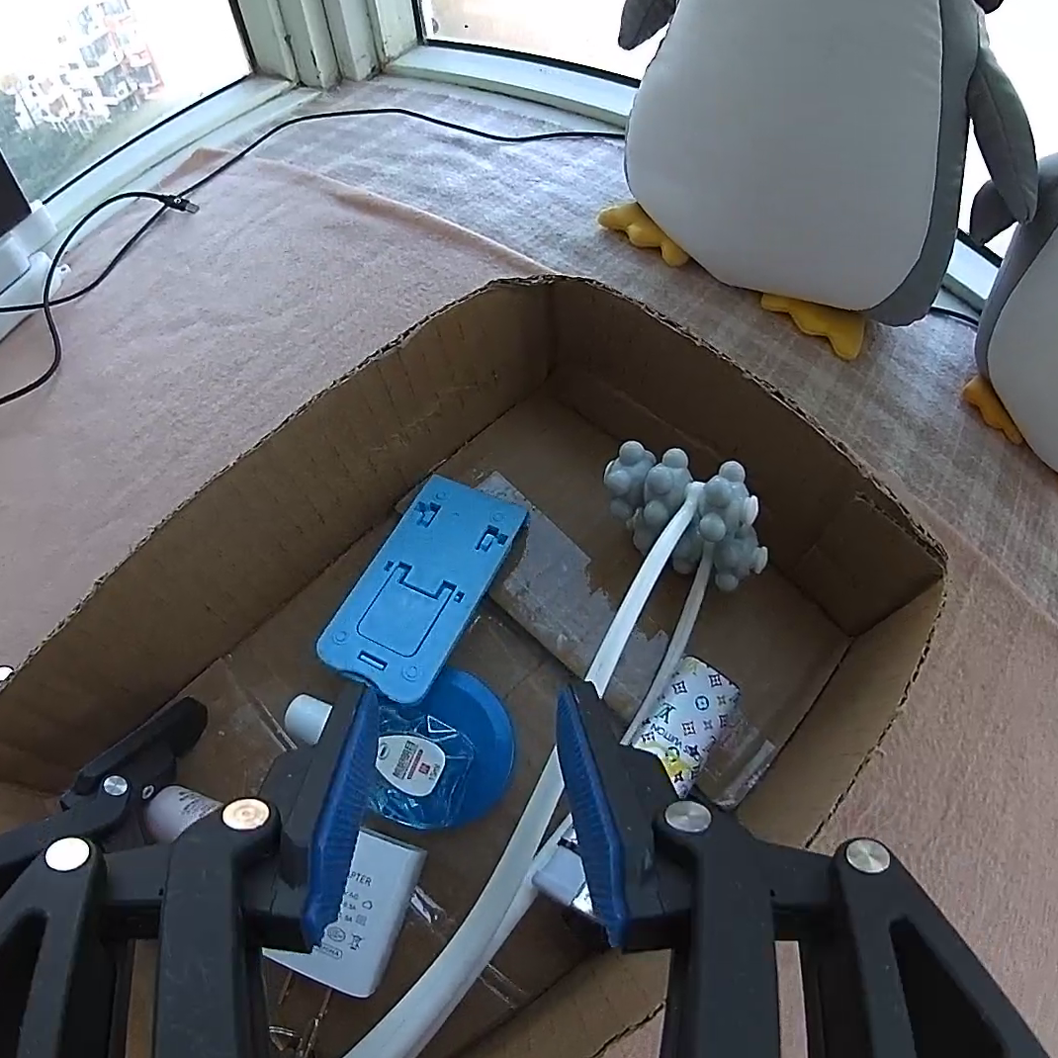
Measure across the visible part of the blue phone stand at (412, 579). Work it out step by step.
True span: about 3.9 cm
Edges: (374, 555), (474, 617)
Span in pixels = sqrt((474 - 374)^2 + (617 - 555)^2) = 118 px
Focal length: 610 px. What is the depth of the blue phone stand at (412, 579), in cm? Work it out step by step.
Depth = focal length * true span / span in pixels = 610 * 3.9 / 118 = 20.2 cm
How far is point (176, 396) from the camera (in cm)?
27.0
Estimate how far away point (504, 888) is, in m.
0.136
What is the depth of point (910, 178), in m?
0.170
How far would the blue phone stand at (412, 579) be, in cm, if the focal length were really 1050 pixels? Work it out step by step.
Depth = focal length * true span / span in pixels = 1050 * 3.9 / 118 = 34.7 cm
